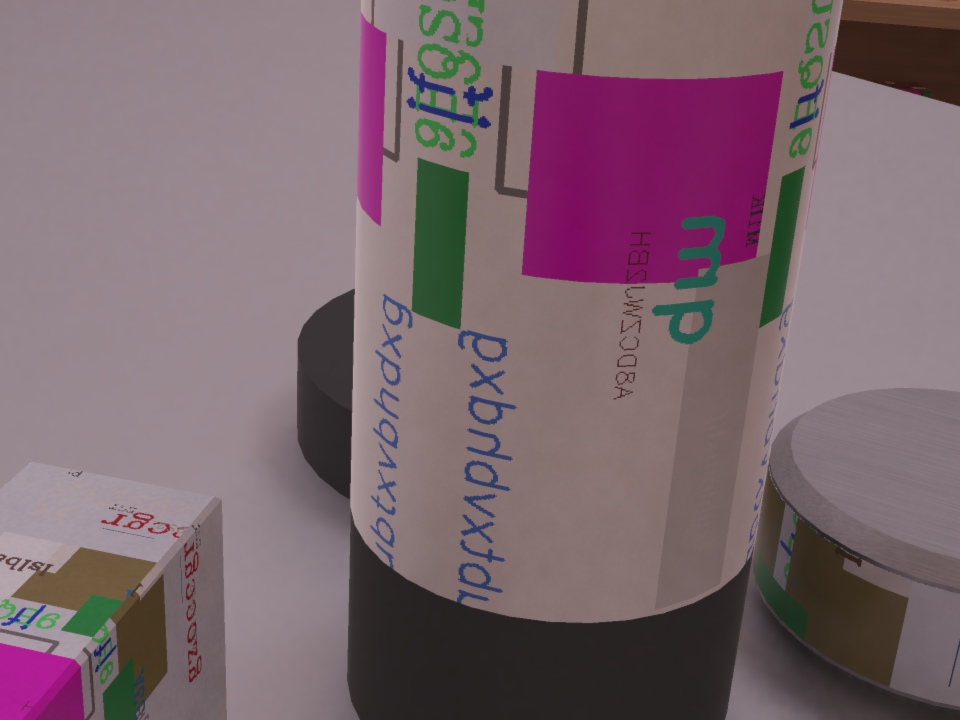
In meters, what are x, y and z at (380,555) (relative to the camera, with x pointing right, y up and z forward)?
(-0.017, -0.034, 0.251)

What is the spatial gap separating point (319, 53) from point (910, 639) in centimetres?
54.4

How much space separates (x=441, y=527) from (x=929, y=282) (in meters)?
0.31

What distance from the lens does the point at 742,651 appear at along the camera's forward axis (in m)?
0.30

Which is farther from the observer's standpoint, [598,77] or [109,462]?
[109,462]

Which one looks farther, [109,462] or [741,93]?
[109,462]

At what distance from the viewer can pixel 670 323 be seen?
21.7cm

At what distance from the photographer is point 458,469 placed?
231mm

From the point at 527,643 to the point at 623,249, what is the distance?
0.234ft

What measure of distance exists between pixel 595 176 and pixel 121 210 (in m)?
0.35

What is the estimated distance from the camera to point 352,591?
0.884 feet

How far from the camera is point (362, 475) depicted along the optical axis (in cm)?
25.3

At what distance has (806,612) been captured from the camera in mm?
294

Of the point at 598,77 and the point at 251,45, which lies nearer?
the point at 598,77

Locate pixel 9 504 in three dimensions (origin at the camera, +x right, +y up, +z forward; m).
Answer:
(-0.066, -0.020, 0.203)

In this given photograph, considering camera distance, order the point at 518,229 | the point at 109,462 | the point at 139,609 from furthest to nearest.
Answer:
the point at 109,462 > the point at 518,229 > the point at 139,609

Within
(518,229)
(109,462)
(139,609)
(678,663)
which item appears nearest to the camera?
(139,609)

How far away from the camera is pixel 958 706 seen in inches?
11.01

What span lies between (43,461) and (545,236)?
0.19 meters

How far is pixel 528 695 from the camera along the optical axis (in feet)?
0.80

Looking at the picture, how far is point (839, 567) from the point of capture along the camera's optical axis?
0.28 metres

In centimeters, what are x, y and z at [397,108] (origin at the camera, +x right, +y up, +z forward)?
(-1.2, 3.8, 21.7)

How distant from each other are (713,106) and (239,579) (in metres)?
0.16
